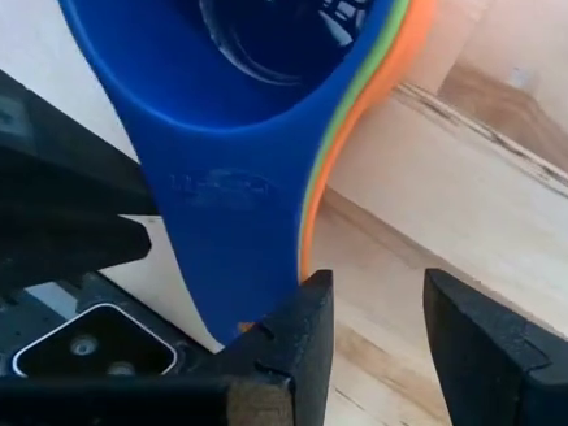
Q: depth from camera for pixel x=312, y=360
A: 72 mm
Q: How far does the camera sit from pixel x=108, y=151?
A: 109 mm
Q: Hey, which is nearer the camera, pixel x=488, y=227 or pixel x=89, y=0?
A: pixel x=89, y=0
Q: From the viewpoint of this shot, is pixel x=207, y=118 under 200 mm away?
A: yes
